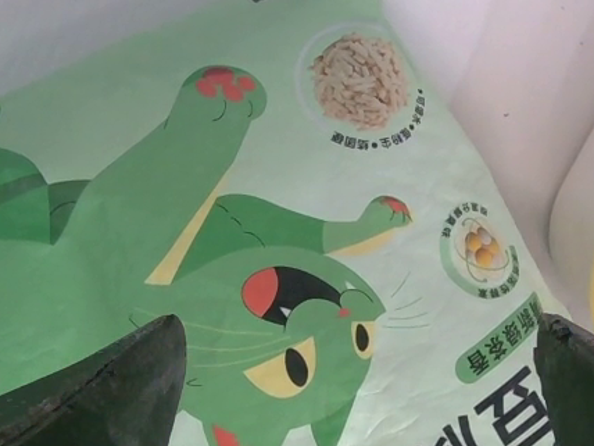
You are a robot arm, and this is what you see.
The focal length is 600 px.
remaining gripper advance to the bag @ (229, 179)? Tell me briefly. 71 millimeters from the fingertips.
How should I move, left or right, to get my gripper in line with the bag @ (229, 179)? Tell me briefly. The bag @ (229, 179)? left.
